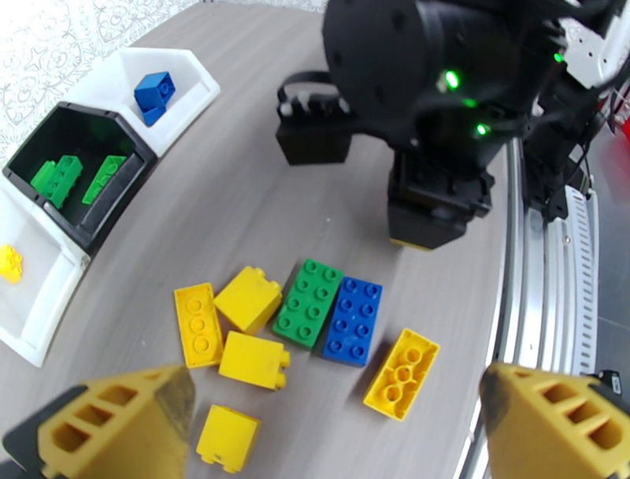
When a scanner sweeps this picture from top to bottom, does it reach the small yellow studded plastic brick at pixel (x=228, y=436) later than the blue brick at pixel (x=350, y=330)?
yes
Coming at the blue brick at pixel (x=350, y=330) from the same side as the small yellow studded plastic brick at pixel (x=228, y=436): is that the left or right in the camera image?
left
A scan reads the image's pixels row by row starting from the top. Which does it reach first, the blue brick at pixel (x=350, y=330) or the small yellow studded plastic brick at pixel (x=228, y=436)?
the blue brick
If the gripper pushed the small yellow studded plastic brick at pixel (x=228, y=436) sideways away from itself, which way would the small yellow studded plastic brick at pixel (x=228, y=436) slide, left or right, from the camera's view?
left
